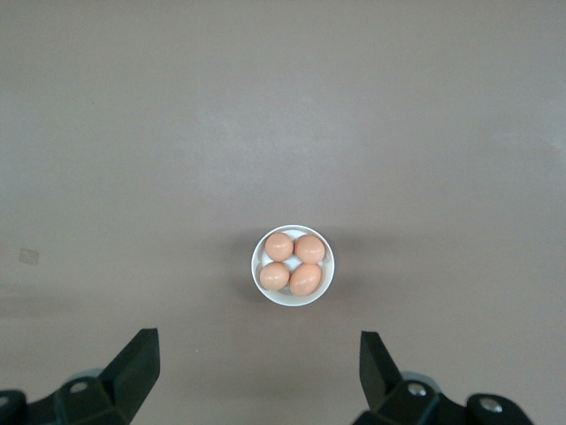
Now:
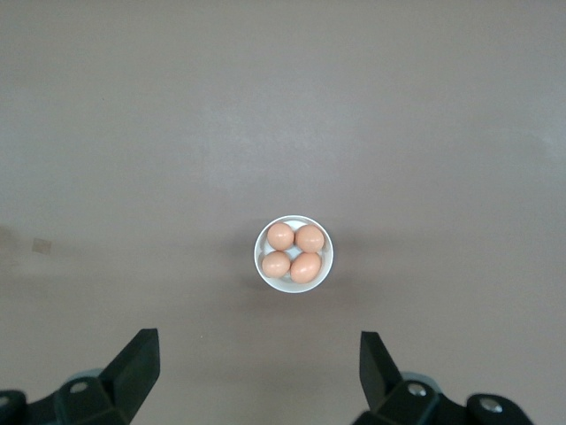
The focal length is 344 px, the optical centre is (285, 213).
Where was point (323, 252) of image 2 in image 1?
[323, 263]
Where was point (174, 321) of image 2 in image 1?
[168, 335]
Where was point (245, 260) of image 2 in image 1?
[242, 271]
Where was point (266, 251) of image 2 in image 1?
[264, 262]
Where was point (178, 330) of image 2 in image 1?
[172, 344]
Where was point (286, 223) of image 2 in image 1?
[285, 233]
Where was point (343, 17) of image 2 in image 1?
[344, 17]
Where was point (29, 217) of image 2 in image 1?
[16, 226]
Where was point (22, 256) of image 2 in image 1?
[8, 267]
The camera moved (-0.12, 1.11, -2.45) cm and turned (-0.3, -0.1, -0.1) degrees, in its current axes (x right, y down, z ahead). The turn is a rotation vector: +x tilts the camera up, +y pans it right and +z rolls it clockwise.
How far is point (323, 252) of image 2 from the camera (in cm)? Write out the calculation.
Same point in image 1: (323, 263)
Lens distortion: small
With the camera's turn undone = (323, 263) rotated by (0.3, 0.1, 0.1) degrees = (323, 261)
Disparity in y = 261 − 252 = 9 px, too small to triangulate
Estimated depth ≈ 53.6 cm
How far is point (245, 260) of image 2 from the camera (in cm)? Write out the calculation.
Same point in image 1: (242, 271)
Lens distortion: small
With the camera's turn undone = (242, 271) rotated by (0.3, 0.1, 0.1) degrees = (243, 269)
Disparity in y = 269 − 260 = 9 px, too small to triangulate
Estimated depth ≈ 56.7 cm
